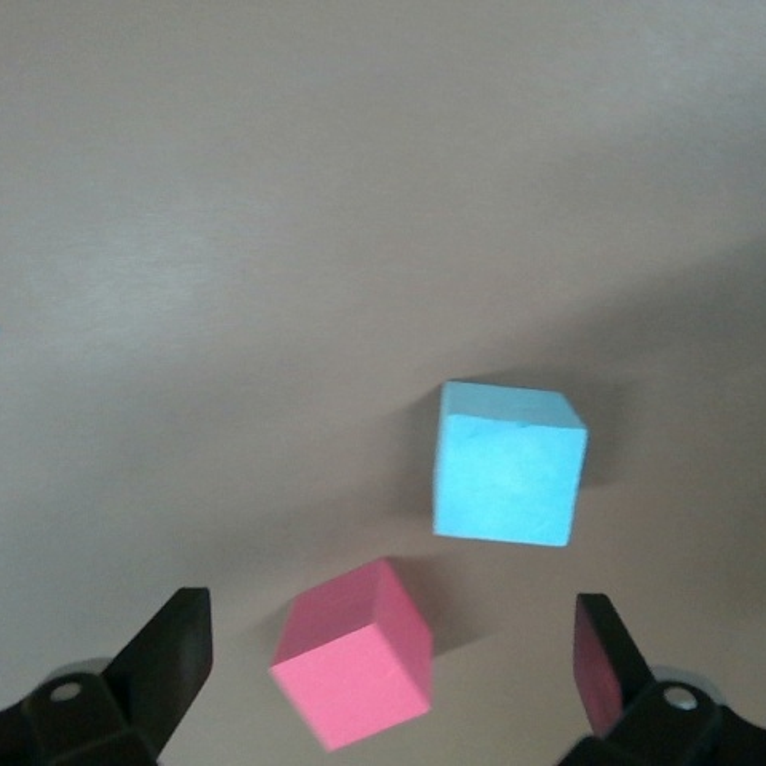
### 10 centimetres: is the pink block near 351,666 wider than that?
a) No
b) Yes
a)

